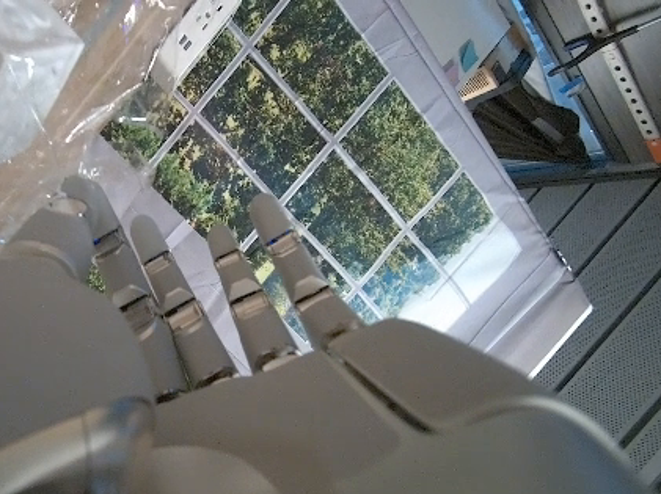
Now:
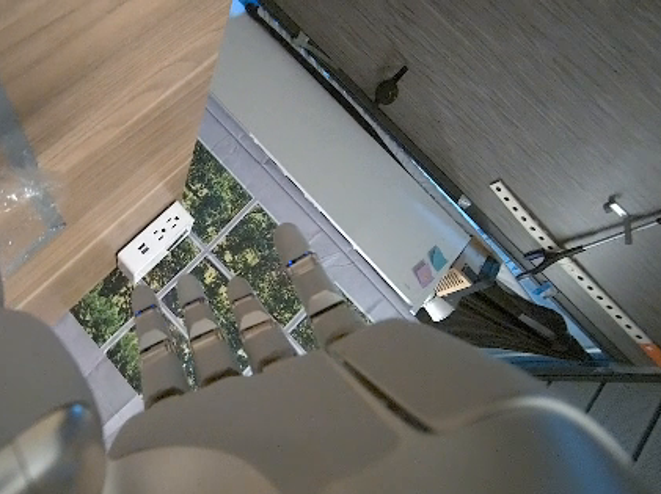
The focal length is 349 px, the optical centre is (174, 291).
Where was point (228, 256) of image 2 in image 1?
[275, 51]
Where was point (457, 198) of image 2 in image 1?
out of view
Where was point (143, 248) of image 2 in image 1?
[185, 42]
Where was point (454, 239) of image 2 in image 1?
[492, 28]
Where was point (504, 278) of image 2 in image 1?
[532, 76]
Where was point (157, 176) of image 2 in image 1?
out of view
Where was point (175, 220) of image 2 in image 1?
[220, 2]
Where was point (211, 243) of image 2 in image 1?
[254, 36]
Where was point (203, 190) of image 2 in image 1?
out of view
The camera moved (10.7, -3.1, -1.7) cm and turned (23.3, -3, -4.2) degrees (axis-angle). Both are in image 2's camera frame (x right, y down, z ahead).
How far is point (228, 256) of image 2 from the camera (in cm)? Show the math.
Same point in image 1: (275, 51)
Lens distortion: small, but non-square pixels can throw off triangulation
Depth ≈ 65.6 cm
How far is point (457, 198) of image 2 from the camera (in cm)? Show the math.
Same point in image 1: out of view, so can't triangulate
Depth ≈ 146.0 cm
